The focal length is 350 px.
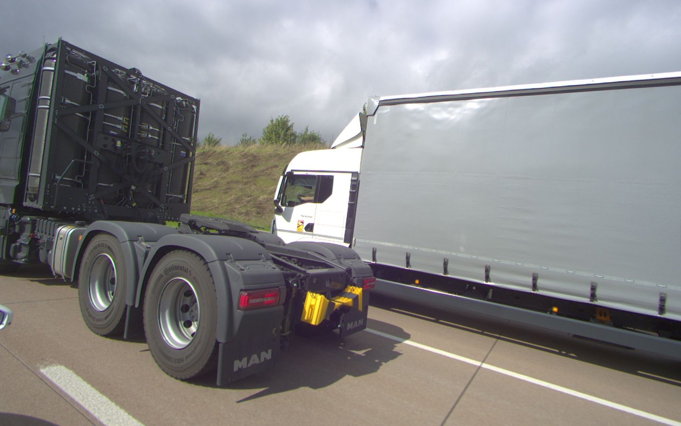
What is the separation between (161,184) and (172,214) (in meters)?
0.46

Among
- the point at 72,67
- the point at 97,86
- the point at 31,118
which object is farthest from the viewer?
the point at 31,118

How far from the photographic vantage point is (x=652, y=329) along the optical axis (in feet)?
15.3

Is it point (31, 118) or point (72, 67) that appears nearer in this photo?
point (72, 67)

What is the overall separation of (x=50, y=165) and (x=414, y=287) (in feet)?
16.2

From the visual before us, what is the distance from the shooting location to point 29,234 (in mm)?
4522

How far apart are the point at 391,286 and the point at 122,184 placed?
3812 millimetres

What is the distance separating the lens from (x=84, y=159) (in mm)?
4258

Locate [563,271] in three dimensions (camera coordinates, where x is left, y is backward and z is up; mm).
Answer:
(-3088, -4883, -660)

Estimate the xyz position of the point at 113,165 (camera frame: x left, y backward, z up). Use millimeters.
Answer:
(3037, -4651, 733)

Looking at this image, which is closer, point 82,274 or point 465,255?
point 82,274

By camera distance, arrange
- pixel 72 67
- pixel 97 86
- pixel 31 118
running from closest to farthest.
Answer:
pixel 97 86, pixel 72 67, pixel 31 118

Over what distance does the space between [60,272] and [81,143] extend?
164 cm

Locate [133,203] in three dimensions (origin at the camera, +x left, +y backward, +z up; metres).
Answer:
(2.88, -4.83, 0.26)

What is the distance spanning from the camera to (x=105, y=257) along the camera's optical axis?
146 inches

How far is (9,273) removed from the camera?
4.98 metres

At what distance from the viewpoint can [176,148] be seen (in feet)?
17.7

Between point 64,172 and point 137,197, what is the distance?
84 cm

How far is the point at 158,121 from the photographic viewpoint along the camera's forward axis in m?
5.17

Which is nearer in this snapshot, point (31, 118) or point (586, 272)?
point (586, 272)

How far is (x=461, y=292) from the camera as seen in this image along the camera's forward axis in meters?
5.78

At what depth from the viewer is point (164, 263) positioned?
3.10m

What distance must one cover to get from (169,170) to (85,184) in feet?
3.57
